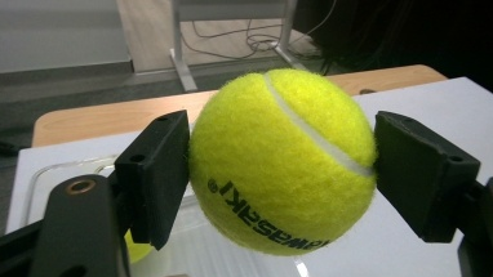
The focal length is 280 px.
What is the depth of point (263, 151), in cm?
8.4
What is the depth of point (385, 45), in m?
1.513
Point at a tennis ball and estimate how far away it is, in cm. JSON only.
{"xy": [283, 153], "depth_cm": 8.3}
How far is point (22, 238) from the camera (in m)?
0.065
